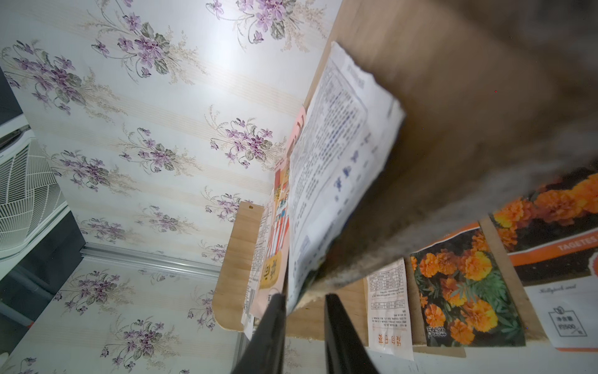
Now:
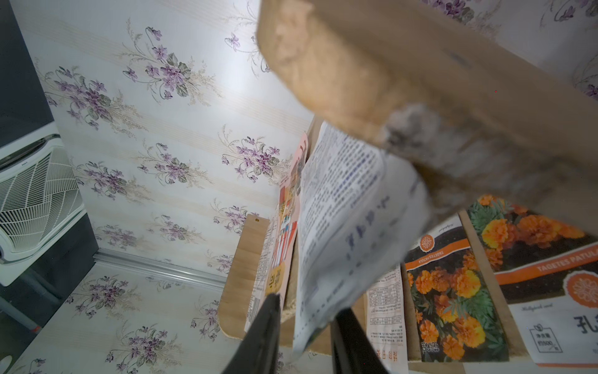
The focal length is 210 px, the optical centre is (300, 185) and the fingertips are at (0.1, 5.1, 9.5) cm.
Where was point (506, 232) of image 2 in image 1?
[521, 210]
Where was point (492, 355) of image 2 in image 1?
[506, 340]
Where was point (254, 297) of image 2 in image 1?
[250, 288]
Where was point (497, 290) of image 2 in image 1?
[511, 271]
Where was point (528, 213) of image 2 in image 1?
[547, 187]
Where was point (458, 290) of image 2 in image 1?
[467, 273]
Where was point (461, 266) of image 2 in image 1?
[470, 248]
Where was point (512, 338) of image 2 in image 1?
[528, 322]
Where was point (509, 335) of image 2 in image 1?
[525, 318]
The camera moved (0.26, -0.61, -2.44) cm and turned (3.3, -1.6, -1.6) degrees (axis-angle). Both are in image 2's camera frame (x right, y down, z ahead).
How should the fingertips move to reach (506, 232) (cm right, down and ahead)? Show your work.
In image 1: (521, 210)
Lens distortion: small
Corrected for the turn = (521, 210) rotated by (-3.3, 1.6, 1.6) degrees = (535, 230)
Parallax in x = 535 − 506 = 29 px
Pixels from centre = 535 − 300 = 235 px
Depth = (focal length × move right − pixels from centre × move ahead) ÷ parallax = (210 × 0.26 − 235 × (-2.44)) ÷ 29 = (54.6 − (-573.4)) ÷ 29 = 628 ÷ 29 = 21.7 cm
Right of the camera ≈ 21.3 cm
Down from the camera ≈ 4.5 cm
From the fingertips = (right, down, depth) − fingertips = (21.3, 4.5, 21.7) − (0.1, 5.1, 9.5) = (21.2, -0.6, 12.2) cm
Would closing now pinch that exact spot? no
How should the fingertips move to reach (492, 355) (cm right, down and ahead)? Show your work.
In image 1: (506, 340)
Lens distortion: small
Corrected for the turn = (506, 340) rotated by (-3.3, 1.6, 1.6) degrees = (523, 371)
Parallax in x = 523 − 492 = 31 px
Pixels from centre = 523 − 300 = 223 px
Depth = (focal length × move right − pixels from centre × move ahead) ÷ parallax = (210 × 0.26 − 223 × (-2.44)) ÷ 31 = (54.6 − (-544.12)) ÷ 31 = 598.72 ÷ 31 = 19.3 cm
Right of the camera ≈ 17.7 cm
Down from the camera ≈ 14.6 cm
From the fingertips = (right, down, depth) − fingertips = (17.7, 14.6, 19.3) − (0.1, 5.1, 9.5) = (17.6, 9.5, 9.8) cm
Would closing now pinch that exact spot? no
